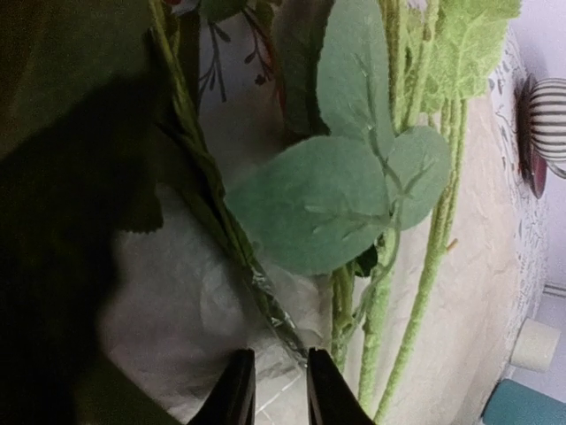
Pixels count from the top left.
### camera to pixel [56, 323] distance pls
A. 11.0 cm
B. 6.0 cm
B

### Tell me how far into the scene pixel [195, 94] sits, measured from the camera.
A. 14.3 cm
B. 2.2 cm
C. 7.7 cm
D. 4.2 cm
C

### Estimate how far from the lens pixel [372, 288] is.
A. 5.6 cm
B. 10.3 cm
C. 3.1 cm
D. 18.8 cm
B

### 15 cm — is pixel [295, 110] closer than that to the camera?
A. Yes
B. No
A

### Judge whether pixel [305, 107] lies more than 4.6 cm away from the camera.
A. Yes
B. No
A

